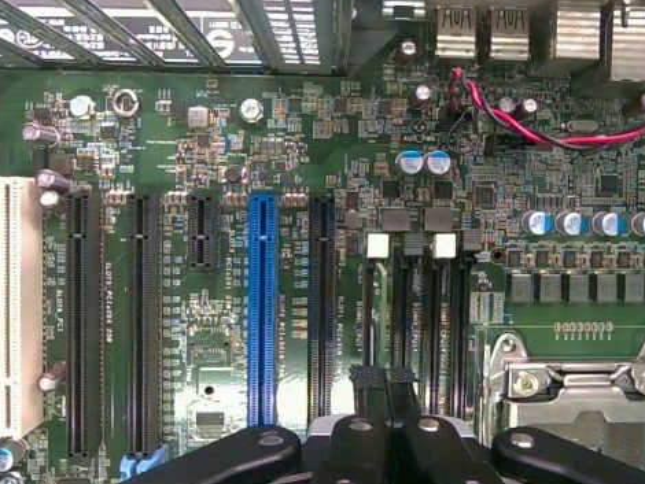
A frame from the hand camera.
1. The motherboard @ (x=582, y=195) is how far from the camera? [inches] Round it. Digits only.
7
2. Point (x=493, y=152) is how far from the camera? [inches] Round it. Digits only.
7
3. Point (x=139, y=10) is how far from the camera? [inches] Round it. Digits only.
5
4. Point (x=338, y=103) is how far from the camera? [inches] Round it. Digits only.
7
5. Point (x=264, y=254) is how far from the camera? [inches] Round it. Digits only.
7
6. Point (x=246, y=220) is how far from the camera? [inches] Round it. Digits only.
8
